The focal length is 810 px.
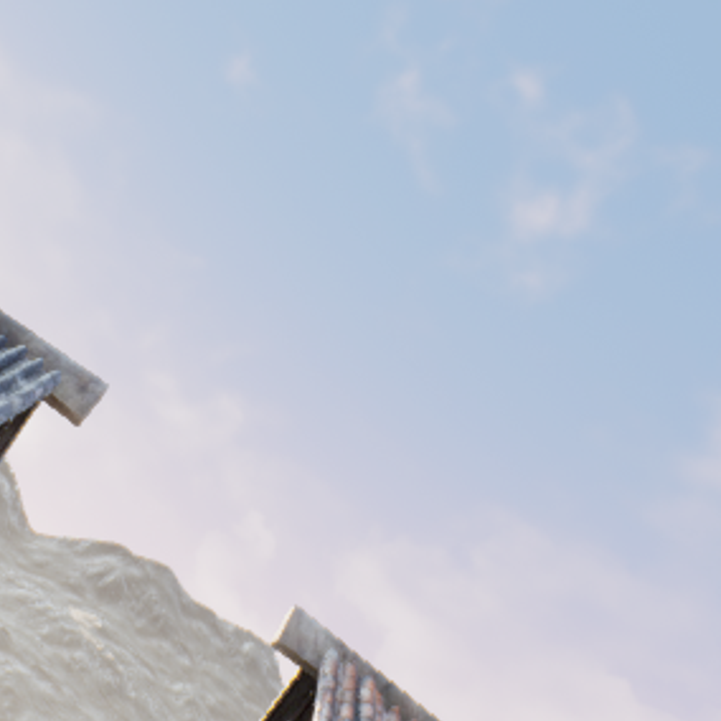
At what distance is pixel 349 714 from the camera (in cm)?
697

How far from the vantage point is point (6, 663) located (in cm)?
6525

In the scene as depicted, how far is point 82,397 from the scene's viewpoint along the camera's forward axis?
6.75 metres

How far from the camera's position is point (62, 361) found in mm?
6825

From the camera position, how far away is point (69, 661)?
77723 mm

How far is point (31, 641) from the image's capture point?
74.9 meters

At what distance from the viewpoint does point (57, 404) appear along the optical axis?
22.1ft

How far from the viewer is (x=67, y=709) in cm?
6787
